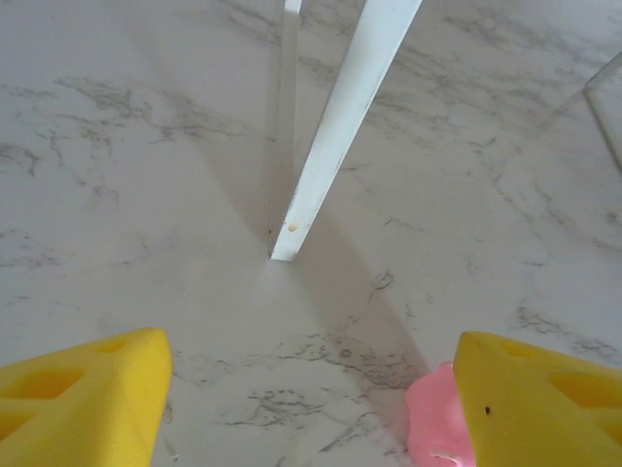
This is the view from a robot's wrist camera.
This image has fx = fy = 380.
depth order the point at [139, 425] vs the point at [182, 197] - farther = The point at [182, 197].
the point at [253, 245] observed depth = 189mm.
the point at [403, 162] behind the point at [201, 170] (depth) = 43mm.
viewer distance to the point at [51, 208] = 170mm.
range the point at [352, 412] to the point at [253, 245] = 89mm.
measured depth of the point at [352, 412] = 165mm.
the point at [201, 170] / the point at [51, 208] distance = 71mm.
